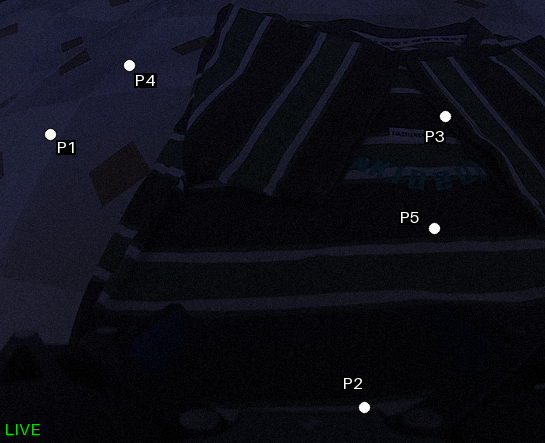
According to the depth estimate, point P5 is 8 in from the camera.
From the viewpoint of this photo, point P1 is 12 in away.
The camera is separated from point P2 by 6 in.
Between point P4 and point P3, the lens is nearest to point P3.
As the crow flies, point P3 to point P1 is 13 in.
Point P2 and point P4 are 15 in apart.
